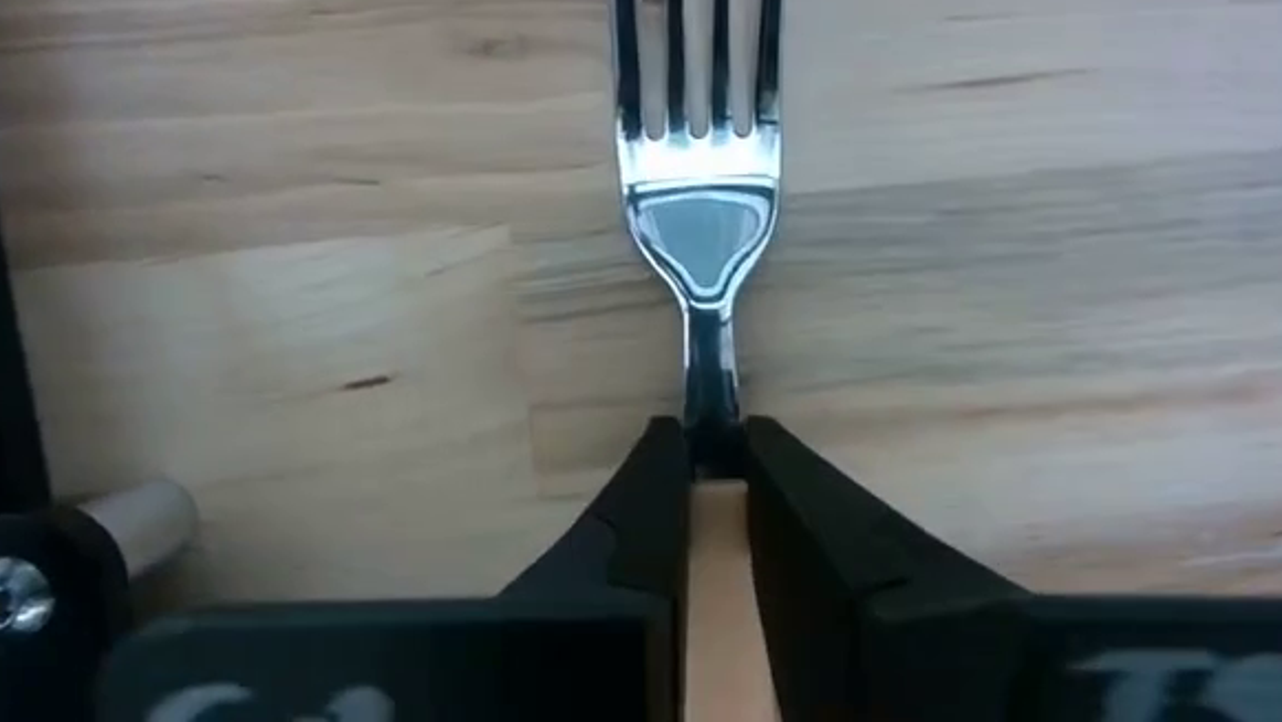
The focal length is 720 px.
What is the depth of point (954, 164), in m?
0.098
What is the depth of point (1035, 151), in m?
0.098
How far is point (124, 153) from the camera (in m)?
0.098
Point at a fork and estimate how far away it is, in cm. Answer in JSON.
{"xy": [698, 179], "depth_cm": 9.5}
